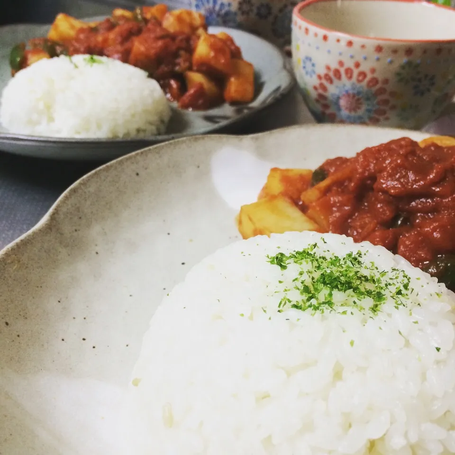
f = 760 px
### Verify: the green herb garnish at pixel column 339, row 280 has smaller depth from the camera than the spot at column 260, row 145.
yes

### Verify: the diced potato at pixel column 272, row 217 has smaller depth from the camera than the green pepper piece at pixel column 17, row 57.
yes

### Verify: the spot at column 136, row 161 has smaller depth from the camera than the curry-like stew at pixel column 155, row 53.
yes

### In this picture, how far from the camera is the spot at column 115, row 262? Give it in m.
approximately 0.277 meters

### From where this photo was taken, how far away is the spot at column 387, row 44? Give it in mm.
approximately 304 millimeters

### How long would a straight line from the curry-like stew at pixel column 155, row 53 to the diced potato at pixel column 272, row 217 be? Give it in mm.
approximately 162 millimeters

